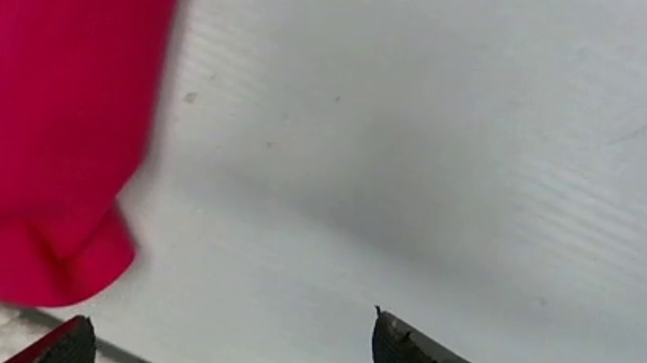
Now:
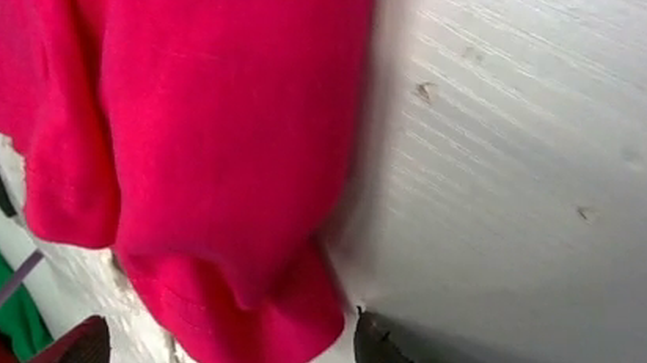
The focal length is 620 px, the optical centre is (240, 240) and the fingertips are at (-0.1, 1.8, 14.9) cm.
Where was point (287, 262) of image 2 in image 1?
[103, 215]
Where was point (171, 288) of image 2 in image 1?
[0, 254]
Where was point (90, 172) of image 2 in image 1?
out of view
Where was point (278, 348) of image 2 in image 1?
[83, 282]
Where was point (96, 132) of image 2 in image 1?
out of view
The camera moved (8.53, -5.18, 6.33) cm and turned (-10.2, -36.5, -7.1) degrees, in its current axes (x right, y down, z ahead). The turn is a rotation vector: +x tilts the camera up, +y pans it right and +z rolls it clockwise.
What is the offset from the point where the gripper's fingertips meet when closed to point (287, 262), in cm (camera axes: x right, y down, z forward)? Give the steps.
In image 1: (103, 215)
Lens distortion: small
With the camera's turn undone = (103, 215) rotated by (10.2, 36.5, 7.1) degrees = (531, 101)
Disparity in x = 531 - 287 = 244 px
Pixels from centre = 531 - 240 = 291 px
Depth = (focal length * move right - pixels from centre * move ahead) / disparity = (620 * 8.53 - 291 * 6.33) / 244 = (5288.6 - 1842.03) / 244 = 3446.57 / 244 = 14.1 cm
Right of the camera = (x - centre x) * depth / focal length = (287 - 240) * 14.1 / 620 = 1.1 cm
Down from the camera = (y - centre y) * depth / focal length = (262 - 240) * 14.1 / 620 = 0.5 cm
From the fingertips = (right, down, depth) - fingertips = (1.1, 0.5, 14.1) - (-0.1, 1.8, 14.9) = (1.2, -1.3, -0.8) cm
Would closing now pinch that exact spot? maybe
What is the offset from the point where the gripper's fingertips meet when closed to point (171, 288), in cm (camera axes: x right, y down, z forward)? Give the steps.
In image 1: (0, 254)
Lens distortion: small
With the camera's turn undone = (0, 254) rotated by (10.2, 36.5, 7.1) degrees = (417, 136)
Disparity in x = 417 - 171 = 246 px
Pixels from centre = 417 - 240 = 177 px
Depth = (focal length * move right - pixels from centre * move ahead) / disparity = (620 * 8.53 - 177 * 6.33) / 246 = (5288.6 - 1120.41) / 246 = 4168.19 / 246 = 16.9 cm
Right of the camera = (x - centre x) * depth / focal length = (171 - 240) * 16.9 / 620 = -1.9 cm
Down from the camera = (y - centre y) * depth / focal length = (288 - 240) * 16.9 / 620 = 1.3 cm
From the fingertips = (right, down, depth) - fingertips = (-1.9, 1.3, 16.9) - (-0.1, 1.8, 14.9) = (-1.8, -0.5, 2.0) cm
Would closing now pinch that exact spot? no
